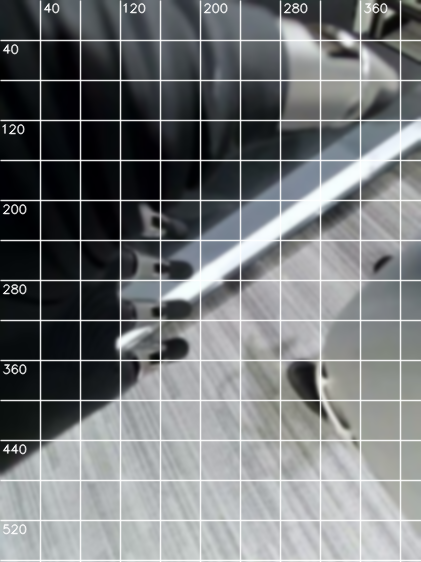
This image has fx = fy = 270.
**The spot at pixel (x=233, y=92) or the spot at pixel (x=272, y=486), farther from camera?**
The spot at pixel (x=272, y=486)

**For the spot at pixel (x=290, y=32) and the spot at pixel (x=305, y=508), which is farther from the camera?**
The spot at pixel (x=305, y=508)

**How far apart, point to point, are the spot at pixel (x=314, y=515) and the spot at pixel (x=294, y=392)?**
~20.8 centimetres

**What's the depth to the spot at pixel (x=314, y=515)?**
~48.5 centimetres

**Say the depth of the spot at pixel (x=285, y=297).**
~61.5 centimetres

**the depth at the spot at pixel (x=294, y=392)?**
~55.3 centimetres

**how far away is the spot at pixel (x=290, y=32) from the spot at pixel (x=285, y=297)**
~55.7 centimetres

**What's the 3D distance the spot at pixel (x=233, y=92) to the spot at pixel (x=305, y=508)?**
~64.8 centimetres

